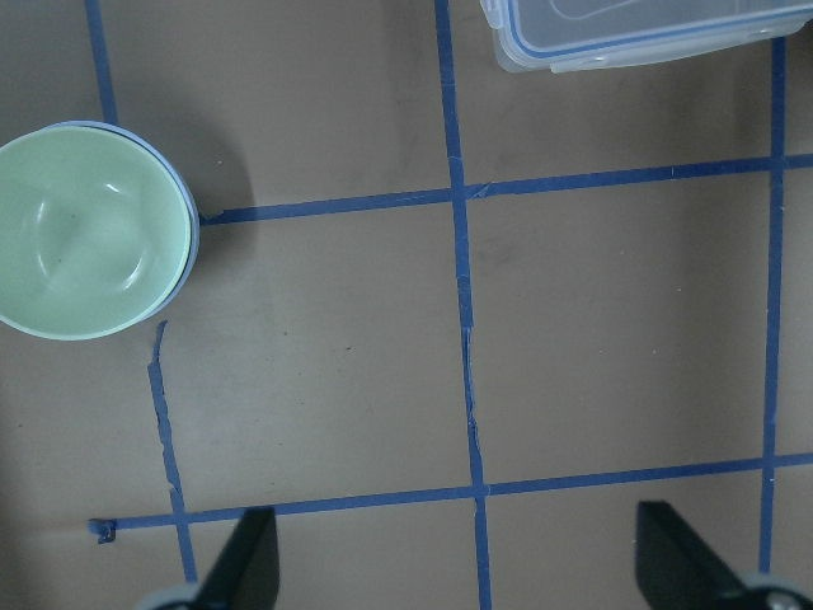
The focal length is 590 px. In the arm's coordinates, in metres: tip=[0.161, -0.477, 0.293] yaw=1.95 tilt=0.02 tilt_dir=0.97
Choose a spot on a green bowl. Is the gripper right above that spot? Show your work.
Green bowl: pixel (94, 212)
Going straight down, the gripper lands at: (421, 330)
Error right in the image: about -0.235 m
Error up in the image: about 0.096 m
Image right, in the arm's axes = (cos(yaw), sin(yaw)) = (cos(1.95), sin(1.95)) = (-0.370, 0.929)
Image up, in the arm's axes = (-sin(yaw), cos(yaw)) = (-0.929, -0.370)
Move = error right * image right + error up * image up = -0.235 * (-0.370, 0.929) + 0.096 * (-0.929, -0.370) = (-0.002, -0.254) m
Goal = tip + move = (0.161, -0.477) + (-0.002, -0.254) = (0.159, -0.731) m
Length of the move = sqrt((-0.002)^2 + (-0.254)^2) = 0.254 m
Lined up (within 0.02 m)? 0.254 >= 0.02, so no
